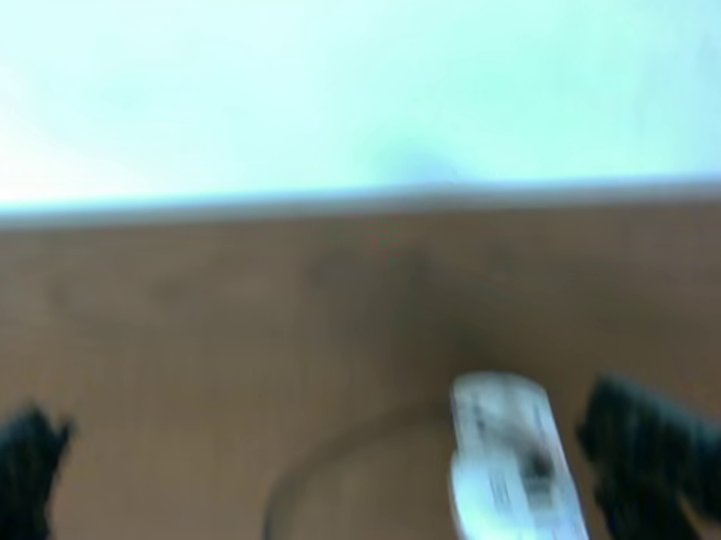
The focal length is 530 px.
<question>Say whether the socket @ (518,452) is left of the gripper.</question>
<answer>Nope.</answer>
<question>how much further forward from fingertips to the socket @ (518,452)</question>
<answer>18.3 centimeters.</answer>
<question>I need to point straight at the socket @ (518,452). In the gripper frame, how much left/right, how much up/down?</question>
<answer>Right by 14.1 centimeters, down by 19.4 centimeters.</answer>
